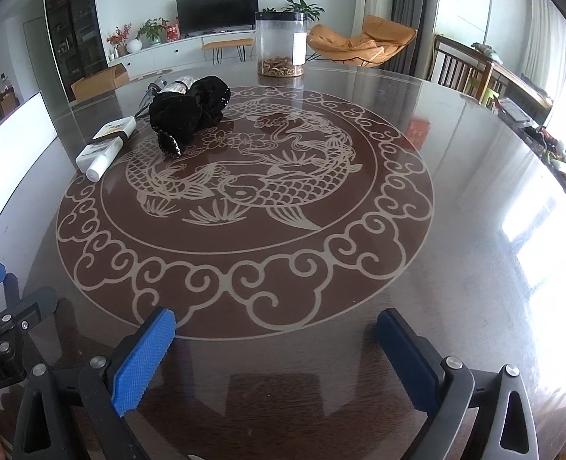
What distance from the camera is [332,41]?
1.472 m

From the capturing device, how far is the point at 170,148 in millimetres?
184

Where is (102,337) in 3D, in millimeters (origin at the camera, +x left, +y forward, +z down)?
(97, 96, 57)

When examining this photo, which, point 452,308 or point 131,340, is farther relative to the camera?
point 452,308

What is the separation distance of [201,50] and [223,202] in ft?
8.826

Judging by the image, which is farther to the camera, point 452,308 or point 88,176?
point 88,176

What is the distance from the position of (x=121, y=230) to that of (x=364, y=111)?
28.6 cm

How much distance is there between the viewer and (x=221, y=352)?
9.9cm

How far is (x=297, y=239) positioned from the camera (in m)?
0.141

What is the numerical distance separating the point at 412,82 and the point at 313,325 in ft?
1.875

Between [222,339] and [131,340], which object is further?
[222,339]

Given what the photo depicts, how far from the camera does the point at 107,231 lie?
5.54 inches

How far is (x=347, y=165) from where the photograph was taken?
0.188 meters

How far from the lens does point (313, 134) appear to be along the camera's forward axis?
0.710 ft

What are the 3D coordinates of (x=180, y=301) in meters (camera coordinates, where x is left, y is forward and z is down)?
(0.053, 0.114, 0.036)

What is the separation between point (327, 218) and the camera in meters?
0.151

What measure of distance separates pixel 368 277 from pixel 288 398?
0.075 metres

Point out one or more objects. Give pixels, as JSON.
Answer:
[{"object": "tall clear jar", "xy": [280, 43]}]
